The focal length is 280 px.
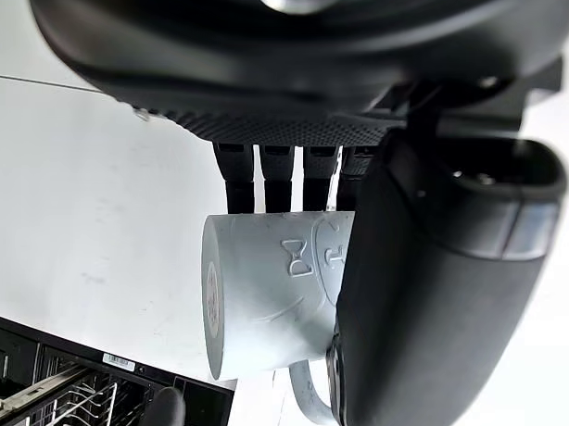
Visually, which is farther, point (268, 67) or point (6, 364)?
point (6, 364)

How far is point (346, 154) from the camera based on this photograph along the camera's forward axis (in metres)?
0.12

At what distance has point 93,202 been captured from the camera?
1.547 feet

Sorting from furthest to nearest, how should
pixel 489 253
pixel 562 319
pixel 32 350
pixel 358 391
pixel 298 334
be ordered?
pixel 32 350
pixel 562 319
pixel 298 334
pixel 358 391
pixel 489 253

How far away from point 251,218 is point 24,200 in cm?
56.7

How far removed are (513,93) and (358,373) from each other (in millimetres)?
62

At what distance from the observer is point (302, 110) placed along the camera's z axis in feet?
0.18

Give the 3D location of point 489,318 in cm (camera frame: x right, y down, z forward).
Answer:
(3.4, 1.7, 4.3)

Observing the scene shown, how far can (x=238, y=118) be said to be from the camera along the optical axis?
7.2cm

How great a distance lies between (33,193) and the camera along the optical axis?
0.49 m

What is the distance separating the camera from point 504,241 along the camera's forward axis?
38 mm

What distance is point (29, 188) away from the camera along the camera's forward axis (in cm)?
49.4

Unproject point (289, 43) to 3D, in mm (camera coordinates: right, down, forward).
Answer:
(1, -25, 42)

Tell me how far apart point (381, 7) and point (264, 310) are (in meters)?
0.09

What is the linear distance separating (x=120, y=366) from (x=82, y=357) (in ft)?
0.23

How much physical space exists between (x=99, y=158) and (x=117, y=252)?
154 mm

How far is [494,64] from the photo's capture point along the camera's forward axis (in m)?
0.04

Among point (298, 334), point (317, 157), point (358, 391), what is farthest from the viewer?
point (317, 157)

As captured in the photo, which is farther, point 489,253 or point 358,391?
point 358,391

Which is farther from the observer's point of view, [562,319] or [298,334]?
[562,319]

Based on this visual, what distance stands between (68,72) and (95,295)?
0.37 metres

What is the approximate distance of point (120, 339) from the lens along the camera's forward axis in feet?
1.51

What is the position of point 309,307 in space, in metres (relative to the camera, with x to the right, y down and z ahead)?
(0.009, 0.036, 0.103)
